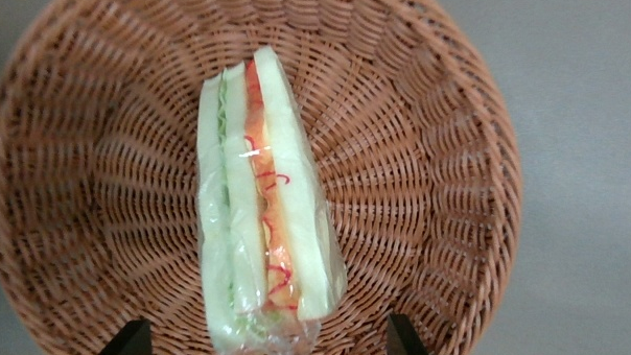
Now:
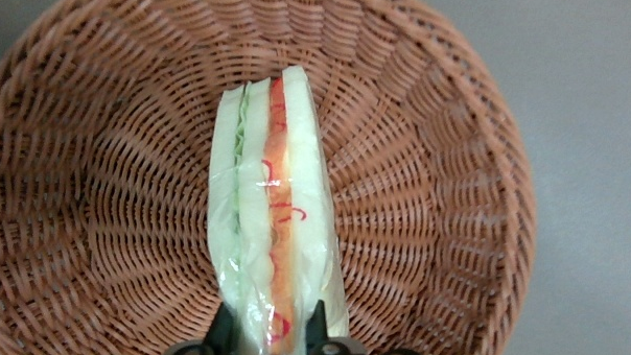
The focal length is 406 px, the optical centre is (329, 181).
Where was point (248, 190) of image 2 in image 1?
[232, 162]
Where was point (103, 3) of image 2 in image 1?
[75, 14]
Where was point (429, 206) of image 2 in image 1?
[418, 156]
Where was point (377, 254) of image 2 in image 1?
[375, 210]
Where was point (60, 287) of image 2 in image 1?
[87, 287]
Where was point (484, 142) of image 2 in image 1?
[453, 80]
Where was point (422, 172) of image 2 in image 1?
[405, 125]
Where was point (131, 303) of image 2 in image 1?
[155, 293]
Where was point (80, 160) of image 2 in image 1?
[86, 167]
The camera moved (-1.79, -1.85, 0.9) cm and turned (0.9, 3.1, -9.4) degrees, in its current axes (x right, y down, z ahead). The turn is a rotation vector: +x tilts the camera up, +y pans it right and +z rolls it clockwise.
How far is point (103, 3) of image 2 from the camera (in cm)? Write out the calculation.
In image 1: (75, 14)
Lens distortion: small
Without the rotation = (75, 14) rotated by (-0.9, -3.1, 9.4) degrees = (77, -26)
Disparity in y = -26 − 3 = -29 px
Pixels from centre = -26 − 181 = -207 px
Depth = (focal length × move down − pixels from centre × move ahead) / disparity = (406 × (-1.85) − (-207) × 0.9) / (-29) = (-751.1 − (-186.3)) / (-29) = -564.8 / (-29) = 19.5 cm
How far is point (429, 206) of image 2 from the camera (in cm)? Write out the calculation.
In image 1: (418, 156)
Lens distortion: small
Without the rotation = (418, 156) rotated by (-0.9, -3.1, 9.4) degrees = (398, 176)
Disparity in x = 398 − 429 = -31 px
Pixels from centre = 398 − 329 = 69 px
Depth = (focal length × move right − pixels from centre × move ahead) / disparity = (406 × (-1.79) − 69 × 0.9) / (-31) = (-726.74 − 62.1) / (-31) = -788.84 / (-31) = 25.4 cm
